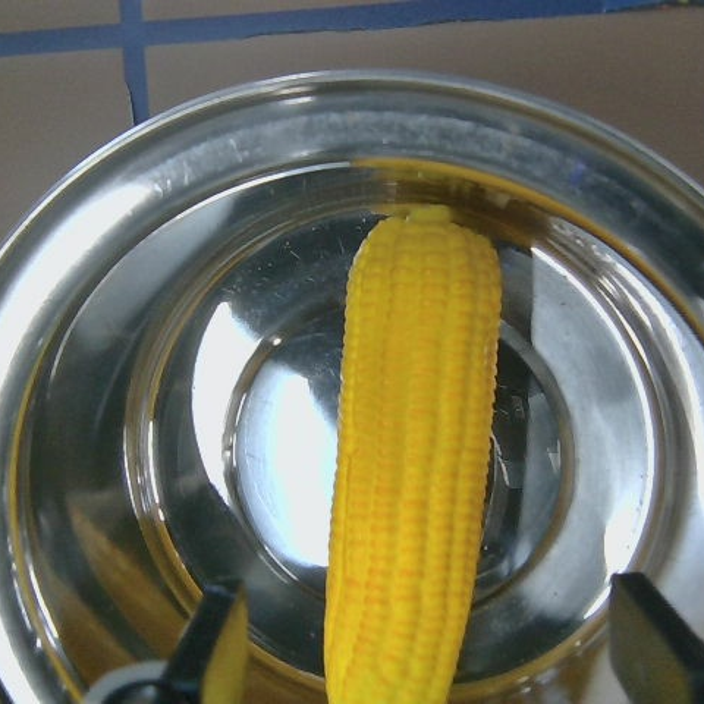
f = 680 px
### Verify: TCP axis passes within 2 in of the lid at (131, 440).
No.

